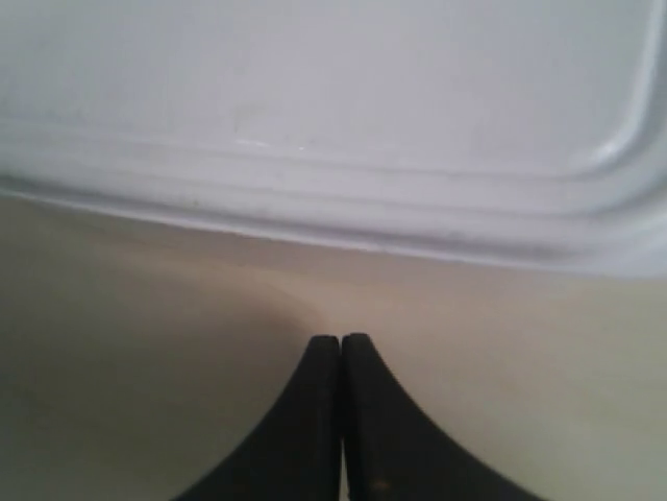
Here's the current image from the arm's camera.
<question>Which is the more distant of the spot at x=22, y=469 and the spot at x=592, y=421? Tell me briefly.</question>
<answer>the spot at x=22, y=469</answer>
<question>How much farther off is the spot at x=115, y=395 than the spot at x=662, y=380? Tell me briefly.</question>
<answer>Approximately 0.035 m.</answer>
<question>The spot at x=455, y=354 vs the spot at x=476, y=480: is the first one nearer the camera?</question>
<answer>No.</answer>
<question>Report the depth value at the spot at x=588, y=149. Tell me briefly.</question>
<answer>Somewhere near 0.154 m.</answer>
